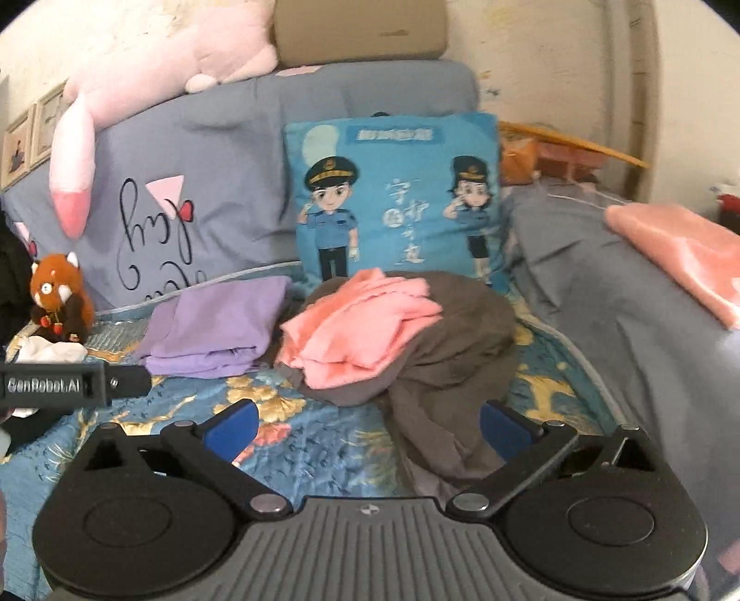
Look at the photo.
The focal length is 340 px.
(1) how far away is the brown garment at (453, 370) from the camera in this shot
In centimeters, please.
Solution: 40.5
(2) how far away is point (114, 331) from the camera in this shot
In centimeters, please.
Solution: 63.5
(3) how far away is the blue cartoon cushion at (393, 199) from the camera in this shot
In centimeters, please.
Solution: 55.5
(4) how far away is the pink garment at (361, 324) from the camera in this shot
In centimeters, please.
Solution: 41.4
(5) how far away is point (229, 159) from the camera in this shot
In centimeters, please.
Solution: 60.6
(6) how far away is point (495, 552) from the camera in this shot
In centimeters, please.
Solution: 4.3
